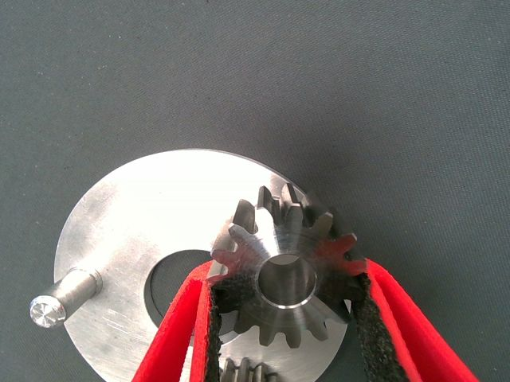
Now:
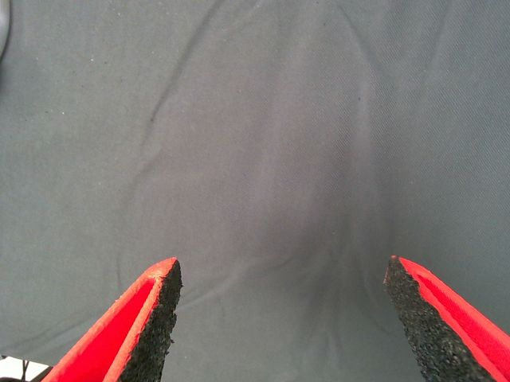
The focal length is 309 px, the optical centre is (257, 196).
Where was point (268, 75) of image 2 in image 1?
out of view
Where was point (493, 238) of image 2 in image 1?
out of view
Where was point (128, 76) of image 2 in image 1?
out of view
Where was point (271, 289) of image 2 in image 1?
out of view
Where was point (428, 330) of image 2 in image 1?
on the gripper
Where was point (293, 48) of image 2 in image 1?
out of view
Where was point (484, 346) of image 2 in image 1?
on the gripper
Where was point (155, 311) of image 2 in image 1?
on the gripper
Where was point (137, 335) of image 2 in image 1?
on the gripper
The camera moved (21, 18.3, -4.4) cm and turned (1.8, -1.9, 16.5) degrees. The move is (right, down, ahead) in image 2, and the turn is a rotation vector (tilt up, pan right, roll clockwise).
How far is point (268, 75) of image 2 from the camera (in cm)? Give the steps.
In image 1: out of view, so can't triangulate
Estimated depth ≈ 19.2 cm
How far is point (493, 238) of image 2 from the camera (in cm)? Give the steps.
In image 1: out of view, so can't triangulate
Estimated depth ≈ 20.9 cm
